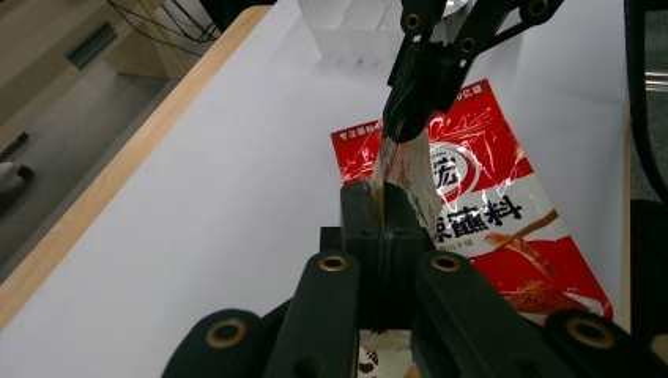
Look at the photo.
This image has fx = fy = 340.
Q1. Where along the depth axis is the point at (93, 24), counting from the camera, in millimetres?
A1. 1256 mm.

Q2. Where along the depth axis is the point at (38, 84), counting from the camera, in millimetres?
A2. 1152 mm.

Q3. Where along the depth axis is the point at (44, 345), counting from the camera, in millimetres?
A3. 319 mm.

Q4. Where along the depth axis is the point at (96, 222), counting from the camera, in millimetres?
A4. 392 mm.

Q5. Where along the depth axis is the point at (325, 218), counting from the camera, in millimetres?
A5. 321 mm.

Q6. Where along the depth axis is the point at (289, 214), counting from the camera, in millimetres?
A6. 333 mm.

